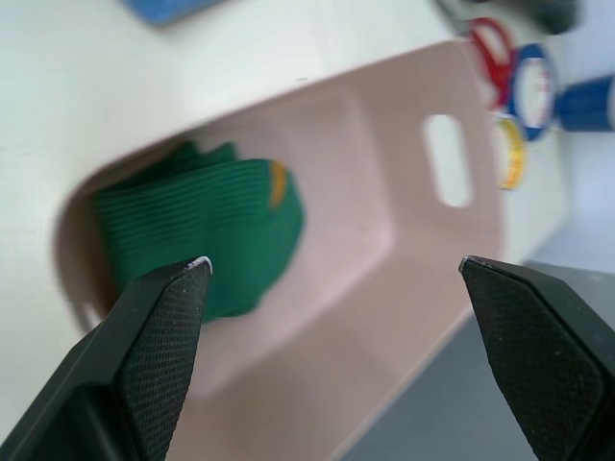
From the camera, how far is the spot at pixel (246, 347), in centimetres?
Approx. 24.7 centimetres.
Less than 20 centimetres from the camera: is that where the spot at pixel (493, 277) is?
Yep.
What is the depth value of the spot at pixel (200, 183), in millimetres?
Approx. 192 millimetres.
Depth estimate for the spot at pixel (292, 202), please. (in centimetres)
Approx. 24.1 centimetres.
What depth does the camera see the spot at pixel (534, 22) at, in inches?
Approx. 16.0 inches.
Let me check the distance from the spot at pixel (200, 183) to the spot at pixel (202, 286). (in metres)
Approx. 0.107 metres.
